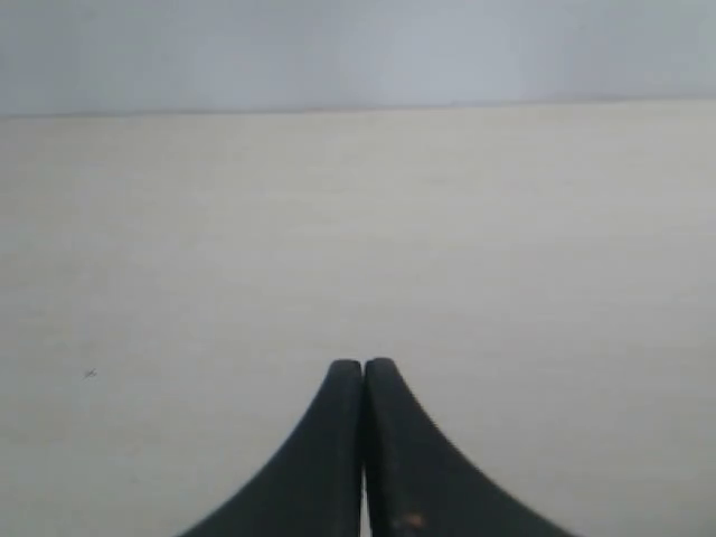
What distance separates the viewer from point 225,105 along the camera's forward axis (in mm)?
691

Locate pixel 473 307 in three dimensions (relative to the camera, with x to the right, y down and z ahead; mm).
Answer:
(91, 47, 430)

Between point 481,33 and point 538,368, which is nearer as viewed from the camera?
point 538,368

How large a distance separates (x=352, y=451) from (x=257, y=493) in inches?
0.74

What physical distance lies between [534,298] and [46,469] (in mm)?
365

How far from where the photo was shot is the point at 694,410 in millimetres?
352

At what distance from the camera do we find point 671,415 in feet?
1.15

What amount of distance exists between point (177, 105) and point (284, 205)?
0.26m

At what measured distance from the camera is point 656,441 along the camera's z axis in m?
0.34

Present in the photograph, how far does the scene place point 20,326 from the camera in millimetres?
467

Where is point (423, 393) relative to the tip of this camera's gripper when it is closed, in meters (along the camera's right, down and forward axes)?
(0.044, 0.067, 0.258)

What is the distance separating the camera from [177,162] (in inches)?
24.69

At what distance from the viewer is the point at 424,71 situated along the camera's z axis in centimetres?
61.9

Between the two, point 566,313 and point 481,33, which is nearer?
point 566,313

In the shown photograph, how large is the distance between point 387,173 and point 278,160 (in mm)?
127

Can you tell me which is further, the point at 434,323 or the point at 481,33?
the point at 481,33

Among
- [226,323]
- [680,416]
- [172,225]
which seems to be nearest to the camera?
[680,416]

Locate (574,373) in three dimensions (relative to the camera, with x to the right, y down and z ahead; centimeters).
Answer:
(14.9, 8.7, 37.9)

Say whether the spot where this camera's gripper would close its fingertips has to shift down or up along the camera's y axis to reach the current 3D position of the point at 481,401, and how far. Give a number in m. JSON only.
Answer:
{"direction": "down", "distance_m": 0.069}

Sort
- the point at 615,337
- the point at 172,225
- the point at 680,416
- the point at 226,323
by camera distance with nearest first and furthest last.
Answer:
the point at 680,416, the point at 615,337, the point at 226,323, the point at 172,225

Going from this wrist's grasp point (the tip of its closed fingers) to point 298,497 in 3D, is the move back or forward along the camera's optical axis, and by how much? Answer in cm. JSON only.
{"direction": "back", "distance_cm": 5.1}

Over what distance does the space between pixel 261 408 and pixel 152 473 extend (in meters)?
0.08

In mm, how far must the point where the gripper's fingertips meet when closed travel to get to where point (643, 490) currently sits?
278

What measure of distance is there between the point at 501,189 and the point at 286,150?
9.54 inches

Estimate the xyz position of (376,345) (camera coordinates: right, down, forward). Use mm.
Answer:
(15, 74, 414)

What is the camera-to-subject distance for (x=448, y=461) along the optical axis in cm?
7.8

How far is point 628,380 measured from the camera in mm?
371
